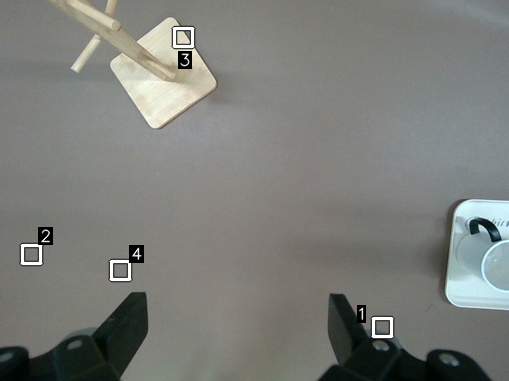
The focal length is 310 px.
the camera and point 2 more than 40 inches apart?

no

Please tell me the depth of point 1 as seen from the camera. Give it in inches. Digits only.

25.3

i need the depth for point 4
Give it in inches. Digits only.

26.1

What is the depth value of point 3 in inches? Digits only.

23.4

